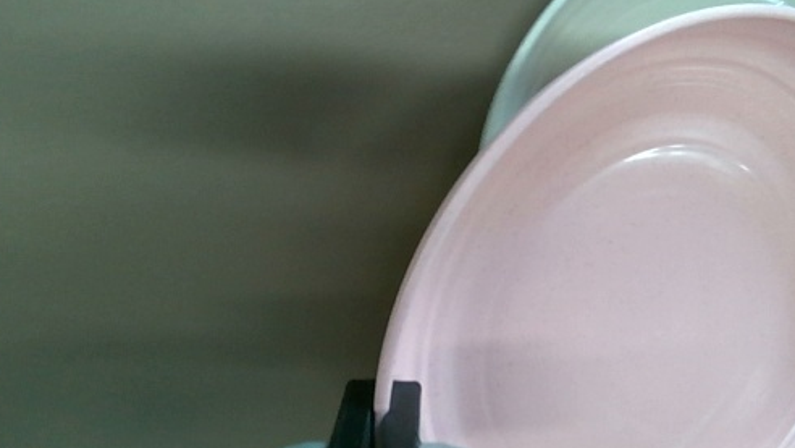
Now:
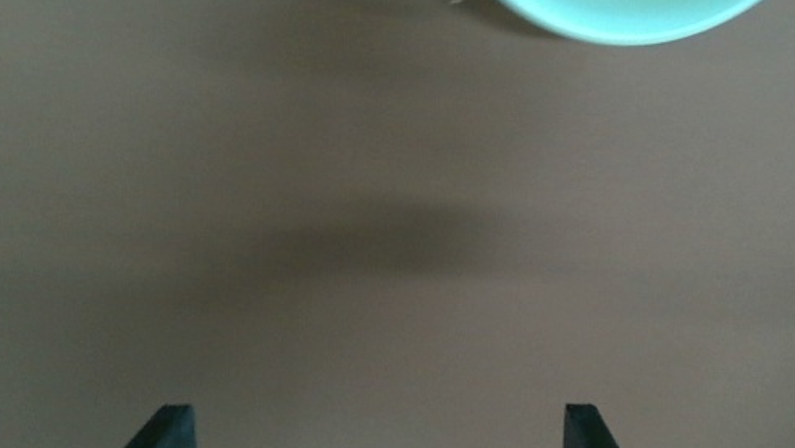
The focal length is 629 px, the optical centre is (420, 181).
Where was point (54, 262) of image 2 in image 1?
out of view
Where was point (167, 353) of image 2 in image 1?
out of view
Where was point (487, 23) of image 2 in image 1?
out of view
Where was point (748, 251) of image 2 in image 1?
[160, 50]
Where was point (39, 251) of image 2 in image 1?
out of view
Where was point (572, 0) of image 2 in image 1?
out of view
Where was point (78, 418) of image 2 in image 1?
out of view
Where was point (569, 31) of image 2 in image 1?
out of view
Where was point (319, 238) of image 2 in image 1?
out of view
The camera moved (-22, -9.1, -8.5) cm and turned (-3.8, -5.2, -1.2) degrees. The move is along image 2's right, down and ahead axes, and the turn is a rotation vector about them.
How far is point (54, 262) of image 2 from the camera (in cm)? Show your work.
Same point in image 1: out of view, so can't triangulate
Depth ≈ 26.1 cm
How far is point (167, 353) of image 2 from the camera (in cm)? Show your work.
Same point in image 1: out of view, so can't triangulate
Depth ≈ 28.1 cm
